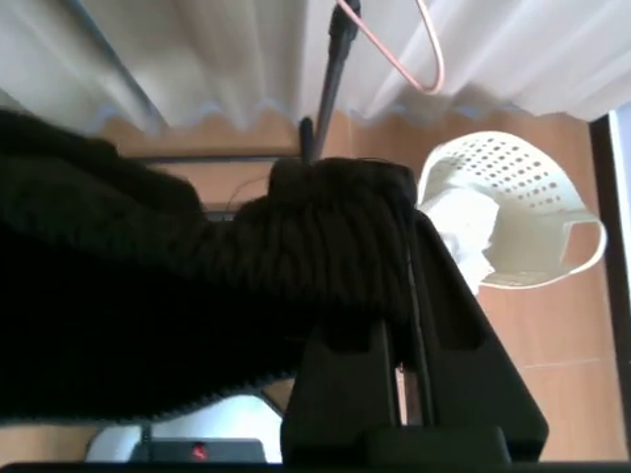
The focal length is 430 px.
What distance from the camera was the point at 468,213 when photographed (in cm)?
97.9

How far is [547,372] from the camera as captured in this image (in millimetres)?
1278

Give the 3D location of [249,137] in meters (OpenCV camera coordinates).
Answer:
(-0.195, -0.298, 1.313)

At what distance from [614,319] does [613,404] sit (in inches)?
10.51

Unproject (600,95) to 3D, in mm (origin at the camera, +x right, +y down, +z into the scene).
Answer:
(840, -418, 1190)

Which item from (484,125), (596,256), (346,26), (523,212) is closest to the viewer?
(346,26)

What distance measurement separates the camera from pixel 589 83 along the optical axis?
3.661 ft

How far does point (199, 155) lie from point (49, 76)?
0.391 m

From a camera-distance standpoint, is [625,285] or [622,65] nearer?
[622,65]

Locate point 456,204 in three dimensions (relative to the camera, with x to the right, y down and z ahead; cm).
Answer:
(33.0, -7.5, 97.4)

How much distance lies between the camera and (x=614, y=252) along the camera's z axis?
128.6 cm

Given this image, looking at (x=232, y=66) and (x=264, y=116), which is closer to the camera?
(x=232, y=66)

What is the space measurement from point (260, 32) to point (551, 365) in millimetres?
1256

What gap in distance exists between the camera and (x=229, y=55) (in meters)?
0.937

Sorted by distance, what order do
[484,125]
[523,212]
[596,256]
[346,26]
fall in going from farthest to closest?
[484,125] → [523,212] → [596,256] → [346,26]

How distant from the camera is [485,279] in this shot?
0.985 meters

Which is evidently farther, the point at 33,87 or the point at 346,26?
the point at 33,87

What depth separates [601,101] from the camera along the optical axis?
1.222 m

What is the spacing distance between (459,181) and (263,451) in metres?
0.912

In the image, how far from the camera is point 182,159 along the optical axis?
128.2cm

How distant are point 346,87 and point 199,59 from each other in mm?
401

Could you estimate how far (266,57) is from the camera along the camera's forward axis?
3.463 feet

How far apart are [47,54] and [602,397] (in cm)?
177.0
